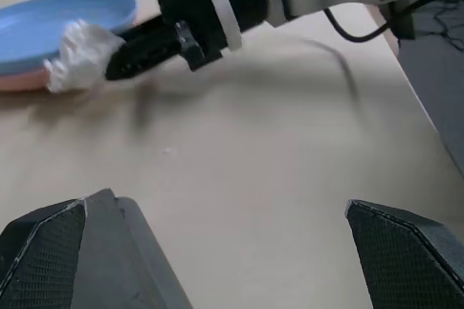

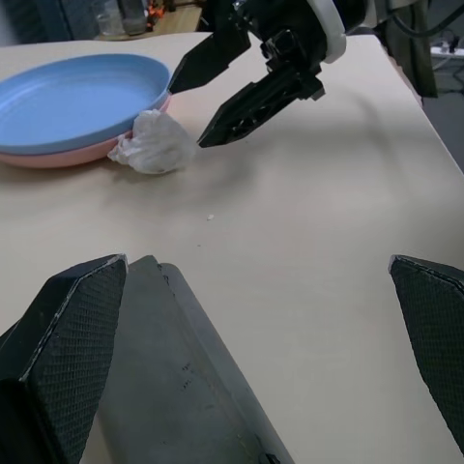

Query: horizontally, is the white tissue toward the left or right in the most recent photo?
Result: Left
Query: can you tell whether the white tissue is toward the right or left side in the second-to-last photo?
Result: Left
